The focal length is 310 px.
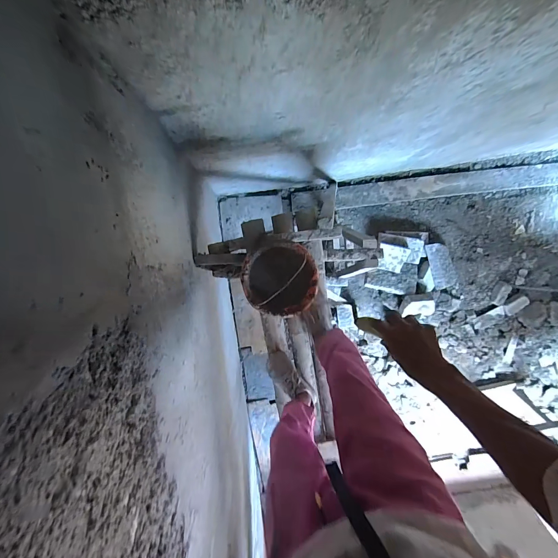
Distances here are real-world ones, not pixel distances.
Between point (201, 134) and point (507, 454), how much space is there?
48.94 inches

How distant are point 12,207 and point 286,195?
2474 mm

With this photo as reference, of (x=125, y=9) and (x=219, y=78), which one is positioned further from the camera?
(x=219, y=78)

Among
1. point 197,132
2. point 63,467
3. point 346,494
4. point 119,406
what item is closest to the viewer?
point 63,467

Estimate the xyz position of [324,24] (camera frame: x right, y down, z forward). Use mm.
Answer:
(98, -541, 661)

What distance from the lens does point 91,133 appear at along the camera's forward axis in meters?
0.579

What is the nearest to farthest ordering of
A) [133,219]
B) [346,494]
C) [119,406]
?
[346,494] < [119,406] < [133,219]

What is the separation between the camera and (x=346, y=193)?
274.0 cm

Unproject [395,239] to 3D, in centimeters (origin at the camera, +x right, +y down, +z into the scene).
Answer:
(100.0, -33.6, 265.7)

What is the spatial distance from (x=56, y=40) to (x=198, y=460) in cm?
107.2

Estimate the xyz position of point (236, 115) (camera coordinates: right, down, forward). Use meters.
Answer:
(-0.144, -0.551, 1.049)

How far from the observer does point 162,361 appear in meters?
0.784

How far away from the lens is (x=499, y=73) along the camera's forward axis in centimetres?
104.5

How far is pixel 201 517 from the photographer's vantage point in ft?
3.042

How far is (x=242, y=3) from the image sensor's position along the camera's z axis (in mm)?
576

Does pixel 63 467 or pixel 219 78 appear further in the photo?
pixel 219 78

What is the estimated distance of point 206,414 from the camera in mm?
1182

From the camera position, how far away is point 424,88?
104.8cm

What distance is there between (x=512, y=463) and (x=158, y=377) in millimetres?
679

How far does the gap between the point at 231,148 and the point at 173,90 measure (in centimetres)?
51.8

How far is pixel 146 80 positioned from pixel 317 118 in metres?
0.673

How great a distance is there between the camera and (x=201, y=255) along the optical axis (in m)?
1.323

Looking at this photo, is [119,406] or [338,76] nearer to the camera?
[119,406]
